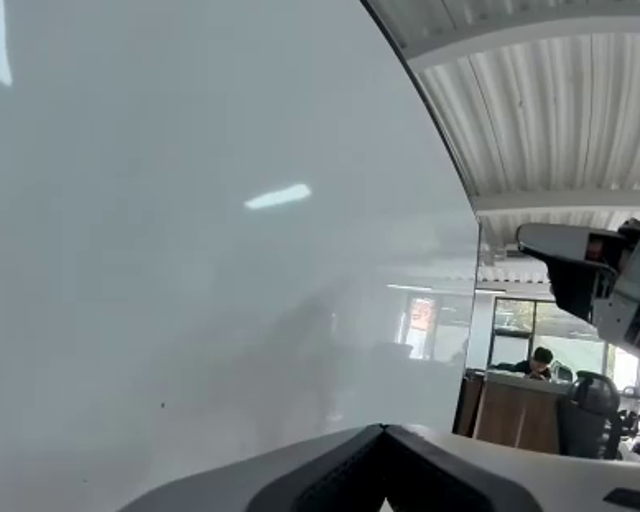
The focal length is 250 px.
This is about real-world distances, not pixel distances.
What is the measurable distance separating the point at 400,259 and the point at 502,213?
251.4cm

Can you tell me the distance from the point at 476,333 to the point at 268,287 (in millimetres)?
4923

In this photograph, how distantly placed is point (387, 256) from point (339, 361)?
0.165 metres

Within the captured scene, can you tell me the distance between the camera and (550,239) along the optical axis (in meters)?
0.176

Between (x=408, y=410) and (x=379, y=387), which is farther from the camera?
(x=408, y=410)

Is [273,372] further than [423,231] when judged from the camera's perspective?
No

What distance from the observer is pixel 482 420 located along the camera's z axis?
1436 millimetres

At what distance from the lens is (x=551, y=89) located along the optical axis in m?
1.063

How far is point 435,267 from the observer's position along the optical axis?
485 mm

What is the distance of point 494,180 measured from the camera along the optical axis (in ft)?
6.652

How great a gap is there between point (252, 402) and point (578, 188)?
2.942m

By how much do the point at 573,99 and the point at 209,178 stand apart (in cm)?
215.9

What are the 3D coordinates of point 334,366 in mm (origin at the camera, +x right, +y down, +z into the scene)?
(13, 125, 268)

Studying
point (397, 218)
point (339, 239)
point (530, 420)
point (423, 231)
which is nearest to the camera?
point (339, 239)

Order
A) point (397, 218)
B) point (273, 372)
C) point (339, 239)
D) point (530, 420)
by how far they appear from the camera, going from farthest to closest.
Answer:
1. point (530, 420)
2. point (397, 218)
3. point (339, 239)
4. point (273, 372)

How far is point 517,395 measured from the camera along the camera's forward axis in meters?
1.312

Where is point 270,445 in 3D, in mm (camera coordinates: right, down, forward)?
(-57, 174, 200)

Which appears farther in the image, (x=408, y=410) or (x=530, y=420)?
(x=530, y=420)

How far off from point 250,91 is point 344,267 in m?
0.197

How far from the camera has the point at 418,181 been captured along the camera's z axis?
1.411 feet

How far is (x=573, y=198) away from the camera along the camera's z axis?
1598 mm

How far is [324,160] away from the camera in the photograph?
269 mm

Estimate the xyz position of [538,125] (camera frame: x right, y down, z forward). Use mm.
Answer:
(1530, -1074, 1336)
